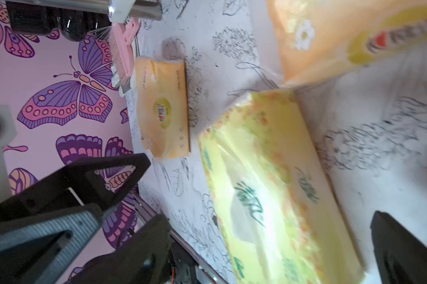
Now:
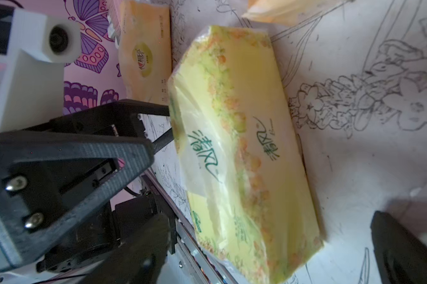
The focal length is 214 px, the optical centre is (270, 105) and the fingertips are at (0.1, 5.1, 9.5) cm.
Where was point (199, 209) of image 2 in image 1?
[243, 256]
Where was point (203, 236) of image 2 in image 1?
[246, 281]
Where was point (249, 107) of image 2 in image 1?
[290, 159]
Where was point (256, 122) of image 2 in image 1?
[297, 171]
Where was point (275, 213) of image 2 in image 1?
[324, 251]
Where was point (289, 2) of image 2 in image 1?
[322, 77]
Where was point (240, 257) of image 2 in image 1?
out of view
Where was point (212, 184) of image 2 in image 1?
[257, 230]
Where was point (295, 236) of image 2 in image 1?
[342, 271]
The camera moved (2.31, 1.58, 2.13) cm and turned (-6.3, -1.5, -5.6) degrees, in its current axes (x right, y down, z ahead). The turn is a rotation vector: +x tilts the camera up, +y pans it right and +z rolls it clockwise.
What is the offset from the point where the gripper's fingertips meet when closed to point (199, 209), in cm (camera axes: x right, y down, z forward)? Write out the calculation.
Match in image 1: (243, 256)
Lens distortion: small
Without the rotation = (243, 256) rotated by (6.3, 1.5, 5.6) degrees = (238, 220)
Disparity in x = 238 − 199 = 39 px
Pixels from centre = 238 − 270 = -32 px
Depth = (focal length × move right − pixels from centre × move ahead) ÷ disparity = (214 × 2.31 − (-32) × 2.13) ÷ 39 = (494.34 − (-68.16)) ÷ 39 = 562.5 ÷ 39 = 14.4 cm
Right of the camera ≈ -4.8 cm
Down from the camera ≈ 6.6 cm
Offset = (right, down, depth) − fingertips = (-4.8, 6.6, 14.4) − (0.1, 5.1, 9.5) = (-4.9, 1.5, 4.9) cm
Between the fingers? no
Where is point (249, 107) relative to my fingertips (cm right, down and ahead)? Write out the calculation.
Match in image 1: (290, 159)
Lens distortion: small
Without the rotation = (290, 159) rotated by (6.3, 1.5, 5.6) degrees = (291, 137)
Disparity in x = 291 − 249 = 42 px
Pixels from centre = 291 − 270 = 21 px
Depth = (focal length × move right − pixels from centre × move ahead) ÷ disparity = (214 × 2.31 − 21 × 2.13) ÷ 42 = (494.34 − 44.73) ÷ 42 = 449.61 ÷ 42 = 10.7 cm
Right of the camera = (x − centre x) × depth ÷ focal length = (249 − 270) × 10.7 ÷ 214 = -1.1 cm
Down from the camera = (y − centre y) × depth ÷ focal length = (107 − 105) × 10.7 ÷ 214 = 0.1 cm
Offset = (right, down, depth) − fingertips = (-1.1, 0.1, 10.7) − (0.1, 5.1, 9.5) = (-1.2, -5.0, 1.2) cm
Between the fingers? no
